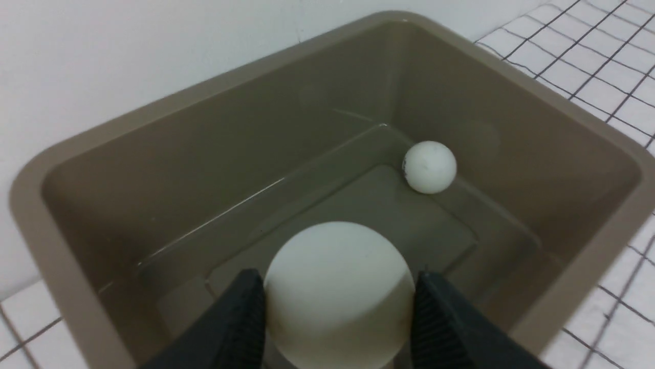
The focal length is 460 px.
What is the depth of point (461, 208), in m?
0.379
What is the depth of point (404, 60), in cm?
37.1
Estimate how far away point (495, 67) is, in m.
0.321
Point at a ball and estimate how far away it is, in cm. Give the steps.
Location: (428, 163)
Endpoints: (421, 142), (438, 192)
Size in pixels = √((438 - 421)² + (192 - 142)²) = 53 px
Actual size ≈ 4.2 cm
Depth = focal length × actual size / size in pixels = 460 × 4.2 / 53 = 36.5 cm
